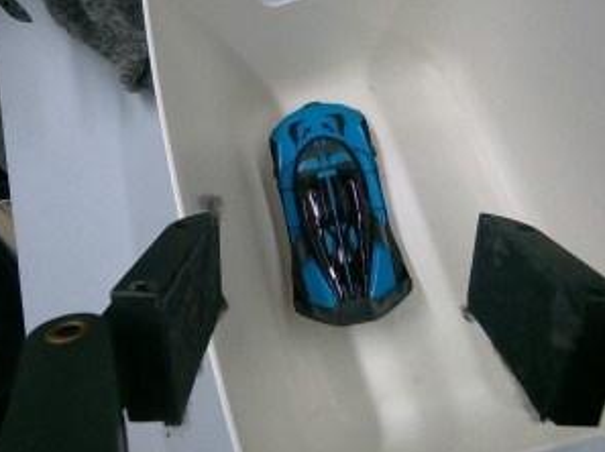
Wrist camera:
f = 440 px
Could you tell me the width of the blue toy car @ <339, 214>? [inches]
It's about 2.5 inches across.

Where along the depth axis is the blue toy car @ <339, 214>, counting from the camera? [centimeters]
About 26.6 centimeters.

